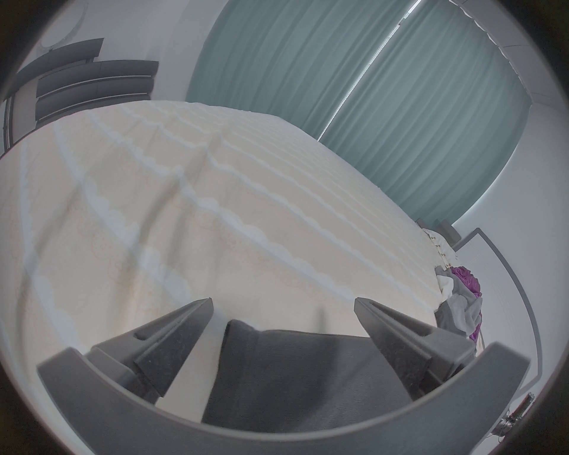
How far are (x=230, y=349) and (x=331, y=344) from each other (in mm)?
73

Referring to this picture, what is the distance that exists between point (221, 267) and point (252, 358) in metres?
0.064

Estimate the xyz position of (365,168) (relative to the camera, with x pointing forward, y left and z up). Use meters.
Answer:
(1.232, -0.728, 0.532)

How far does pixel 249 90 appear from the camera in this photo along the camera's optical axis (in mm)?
1154

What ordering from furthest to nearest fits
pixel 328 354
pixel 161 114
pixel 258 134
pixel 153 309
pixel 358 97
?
pixel 358 97, pixel 258 134, pixel 161 114, pixel 328 354, pixel 153 309

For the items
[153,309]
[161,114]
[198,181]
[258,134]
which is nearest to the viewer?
[153,309]

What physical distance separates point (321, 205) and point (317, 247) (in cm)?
10.4

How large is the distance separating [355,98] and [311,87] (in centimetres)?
37.8

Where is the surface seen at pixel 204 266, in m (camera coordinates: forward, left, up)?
(0.099, 0.056, -0.027)

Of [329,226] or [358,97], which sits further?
[358,97]

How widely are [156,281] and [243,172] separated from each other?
0.170 metres

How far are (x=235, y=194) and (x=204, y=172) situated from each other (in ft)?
0.156

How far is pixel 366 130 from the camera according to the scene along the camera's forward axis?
3.455 ft

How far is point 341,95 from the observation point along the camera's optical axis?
3.179 ft

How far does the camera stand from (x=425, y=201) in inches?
47.07

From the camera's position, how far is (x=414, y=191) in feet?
3.879

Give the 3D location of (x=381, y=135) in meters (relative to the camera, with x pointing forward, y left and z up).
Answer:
(1.030, -0.813, 0.770)

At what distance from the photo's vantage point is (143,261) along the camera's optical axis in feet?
0.247

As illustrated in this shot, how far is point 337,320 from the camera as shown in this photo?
121 mm

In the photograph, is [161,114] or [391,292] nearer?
[391,292]

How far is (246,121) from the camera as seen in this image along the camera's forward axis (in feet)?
1.395

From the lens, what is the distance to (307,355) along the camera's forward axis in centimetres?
8.3

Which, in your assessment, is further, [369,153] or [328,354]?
[369,153]
